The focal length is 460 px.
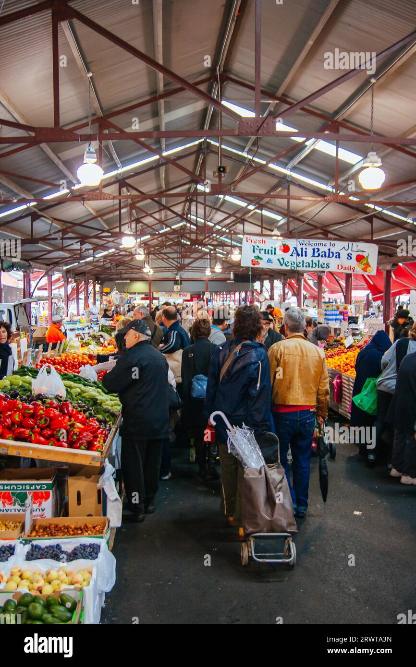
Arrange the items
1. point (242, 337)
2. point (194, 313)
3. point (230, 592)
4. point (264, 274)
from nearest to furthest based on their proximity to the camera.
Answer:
point (230, 592), point (242, 337), point (194, 313), point (264, 274)

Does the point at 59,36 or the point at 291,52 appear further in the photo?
the point at 291,52

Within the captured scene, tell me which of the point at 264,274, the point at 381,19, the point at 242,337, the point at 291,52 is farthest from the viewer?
the point at 264,274

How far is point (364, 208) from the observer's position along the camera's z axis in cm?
1246

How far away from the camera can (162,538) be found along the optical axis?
3.82 meters

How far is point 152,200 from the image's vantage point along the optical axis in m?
16.9

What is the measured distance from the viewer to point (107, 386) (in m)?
3.95

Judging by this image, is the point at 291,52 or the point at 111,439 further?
the point at 291,52

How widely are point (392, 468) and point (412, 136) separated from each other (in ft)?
19.1

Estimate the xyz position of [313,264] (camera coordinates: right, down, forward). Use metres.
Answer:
(2.20, -1.44, 9.63)

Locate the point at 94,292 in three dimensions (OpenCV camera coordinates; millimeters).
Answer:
(-7585, -2722, 31016)

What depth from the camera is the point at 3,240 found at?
13938mm

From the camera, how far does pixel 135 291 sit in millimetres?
35219

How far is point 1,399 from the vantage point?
3.66 metres

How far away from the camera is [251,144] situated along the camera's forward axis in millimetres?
11172

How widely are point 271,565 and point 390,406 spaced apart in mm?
2381

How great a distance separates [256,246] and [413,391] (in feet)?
19.0

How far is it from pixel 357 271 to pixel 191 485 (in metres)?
6.59

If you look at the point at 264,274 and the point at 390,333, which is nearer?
the point at 390,333

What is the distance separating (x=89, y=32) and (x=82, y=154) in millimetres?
3828

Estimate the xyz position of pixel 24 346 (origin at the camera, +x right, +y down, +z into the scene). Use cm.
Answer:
(-396, 28, 997)

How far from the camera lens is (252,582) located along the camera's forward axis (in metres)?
3.20

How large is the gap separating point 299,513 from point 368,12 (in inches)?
224
